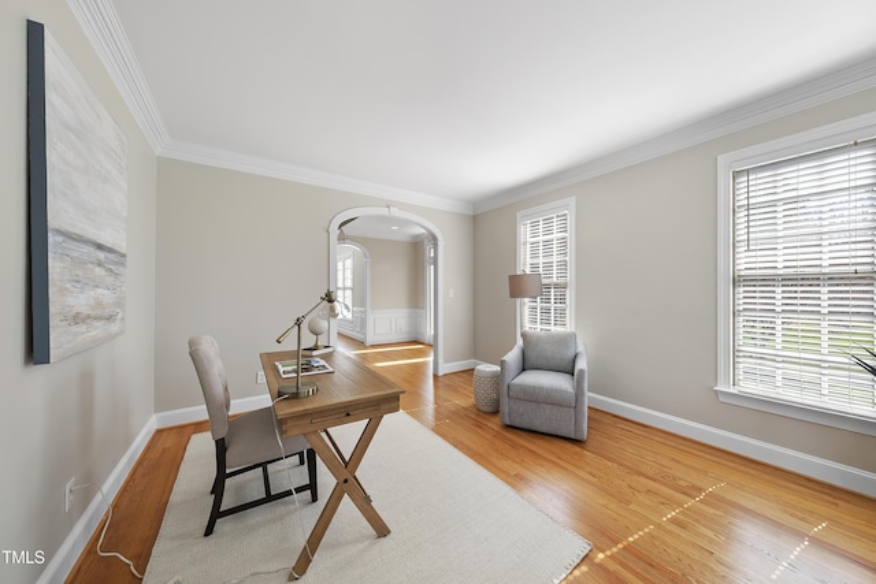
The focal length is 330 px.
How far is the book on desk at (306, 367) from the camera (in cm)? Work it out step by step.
Edge pixels: (277, 370), (329, 364)
True size ~ 32.9 cm
Size in the image = sqrt((329 - 277)**2 + (370 - 364)**2) = 52 px
Depth = focal length * true size / size in the image = 330 * 32.9 / 52 = 208.8 cm
